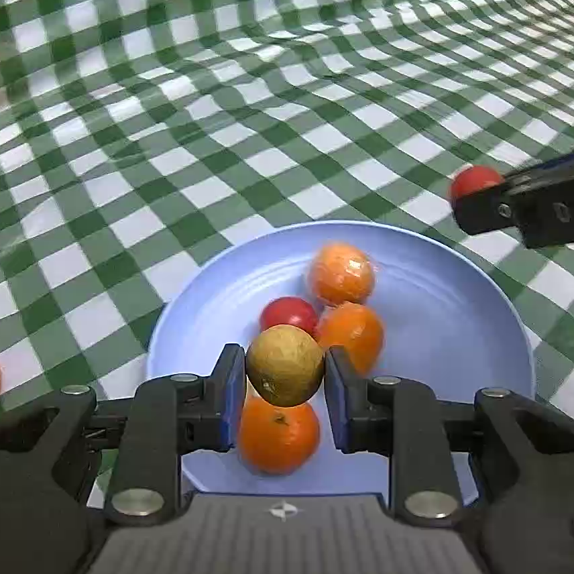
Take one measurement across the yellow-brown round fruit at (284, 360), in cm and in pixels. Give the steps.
True span: about 2.5 cm
Endpoints: (284, 324), (284, 406)
Apparent span = 406 - 324 = 82 px
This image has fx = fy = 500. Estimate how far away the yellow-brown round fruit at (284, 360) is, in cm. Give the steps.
Distance from the camera = focal length * true span / apparent span = 500 * 2.5 / 82 = 15.2 cm
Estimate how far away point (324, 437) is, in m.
0.23
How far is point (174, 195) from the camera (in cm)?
37.5
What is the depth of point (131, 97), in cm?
48.8
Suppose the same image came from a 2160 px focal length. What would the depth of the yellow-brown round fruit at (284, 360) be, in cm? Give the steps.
Distance from the camera = focal length * true span / apparent span = 2160 * 2.5 / 82 = 65.9 cm
